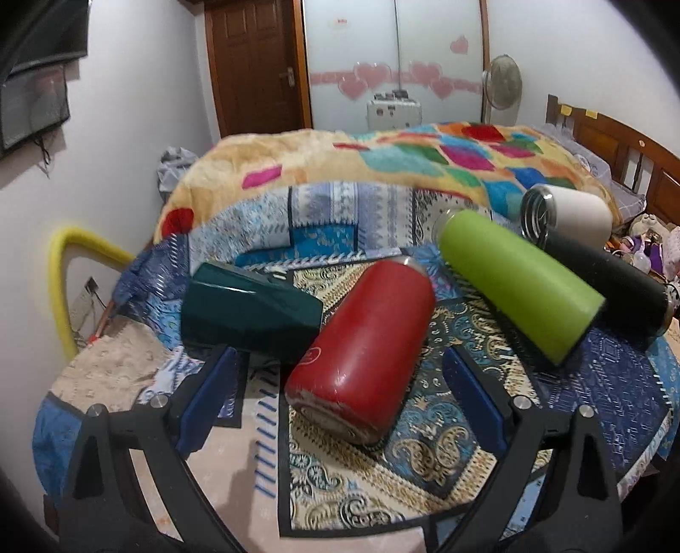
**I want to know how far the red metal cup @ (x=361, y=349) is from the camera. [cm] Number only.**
12.4

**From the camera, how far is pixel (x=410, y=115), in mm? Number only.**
1422

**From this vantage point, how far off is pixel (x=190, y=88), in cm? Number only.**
156.6

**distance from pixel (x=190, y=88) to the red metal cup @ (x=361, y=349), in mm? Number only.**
2574

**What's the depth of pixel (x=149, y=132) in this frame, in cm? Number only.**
112.9

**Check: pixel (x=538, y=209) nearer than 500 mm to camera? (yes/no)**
Yes.

